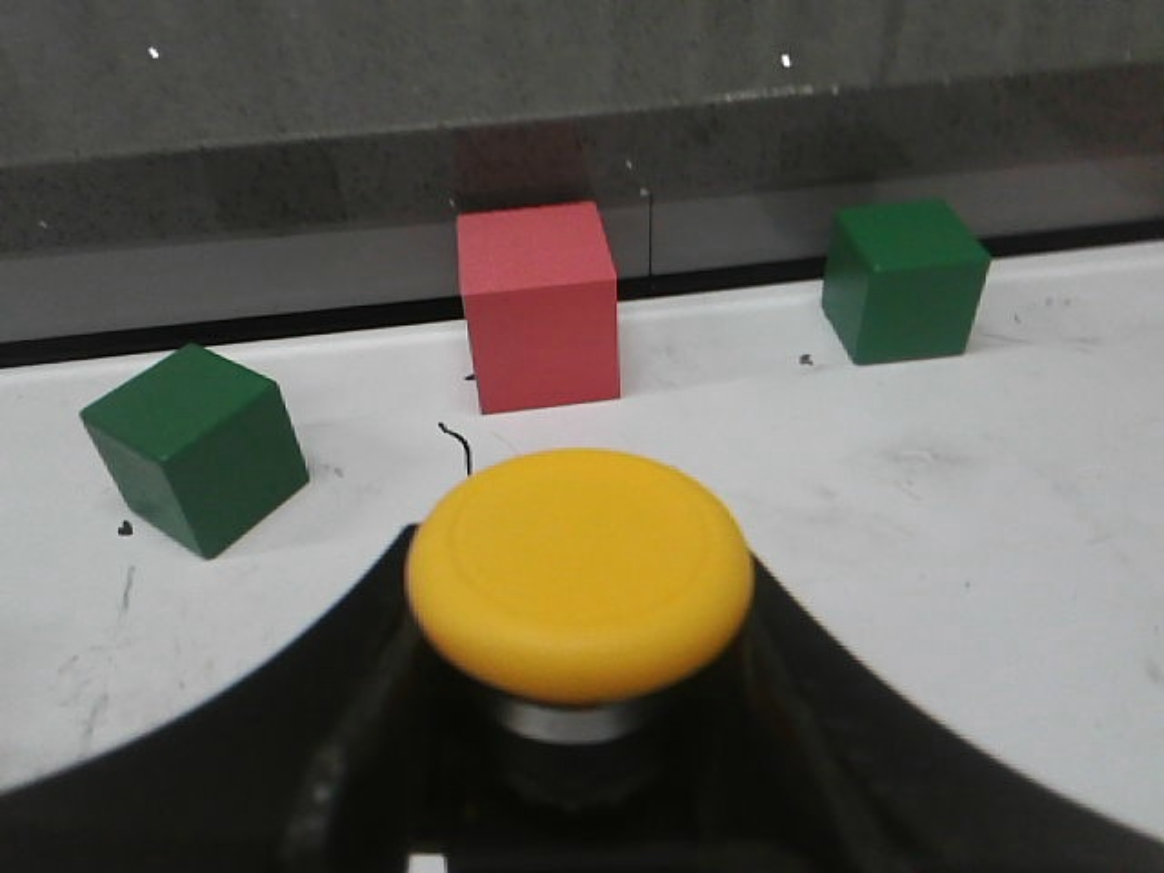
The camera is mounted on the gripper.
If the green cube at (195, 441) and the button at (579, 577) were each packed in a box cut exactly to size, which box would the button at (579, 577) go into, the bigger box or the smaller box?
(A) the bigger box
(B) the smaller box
B

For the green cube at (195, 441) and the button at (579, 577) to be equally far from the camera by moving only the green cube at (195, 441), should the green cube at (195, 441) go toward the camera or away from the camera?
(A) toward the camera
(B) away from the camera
A

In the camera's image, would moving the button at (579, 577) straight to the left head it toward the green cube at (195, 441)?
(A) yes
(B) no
A

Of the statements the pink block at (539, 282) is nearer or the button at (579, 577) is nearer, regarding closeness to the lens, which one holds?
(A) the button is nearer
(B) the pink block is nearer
A

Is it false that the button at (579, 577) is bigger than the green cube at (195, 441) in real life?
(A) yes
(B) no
A

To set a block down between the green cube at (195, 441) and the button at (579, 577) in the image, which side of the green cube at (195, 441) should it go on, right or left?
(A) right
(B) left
A

